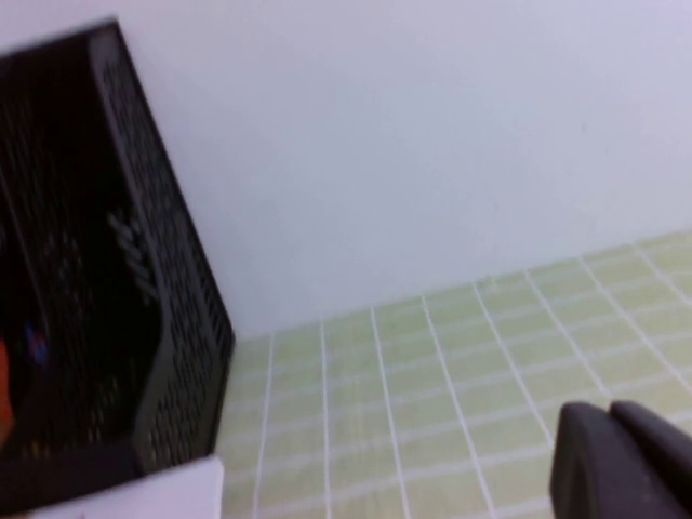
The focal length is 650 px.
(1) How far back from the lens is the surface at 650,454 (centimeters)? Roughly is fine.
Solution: Around 9 cm.
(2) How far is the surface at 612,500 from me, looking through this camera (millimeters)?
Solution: 81 mm from the camera.
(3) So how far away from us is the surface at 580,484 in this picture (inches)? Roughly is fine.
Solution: 4 in or so.
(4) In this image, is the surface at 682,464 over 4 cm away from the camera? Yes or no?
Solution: yes
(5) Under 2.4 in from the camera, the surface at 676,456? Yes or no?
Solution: no
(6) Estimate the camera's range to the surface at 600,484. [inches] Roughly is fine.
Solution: I'd say 3 in.
